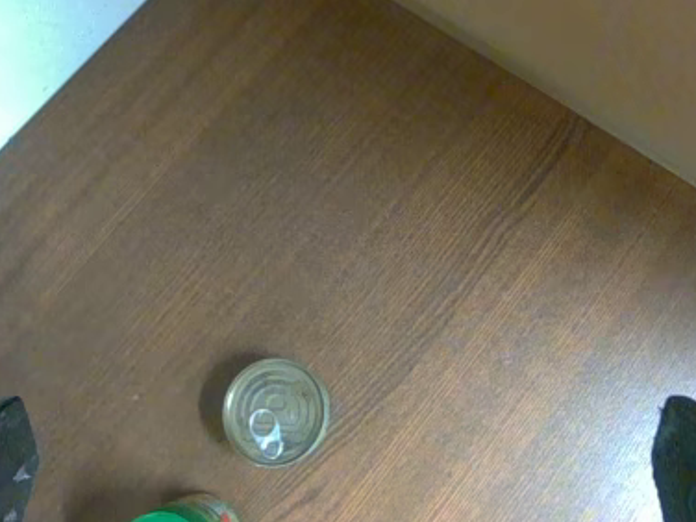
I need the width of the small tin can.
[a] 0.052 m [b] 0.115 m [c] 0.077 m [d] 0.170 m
c
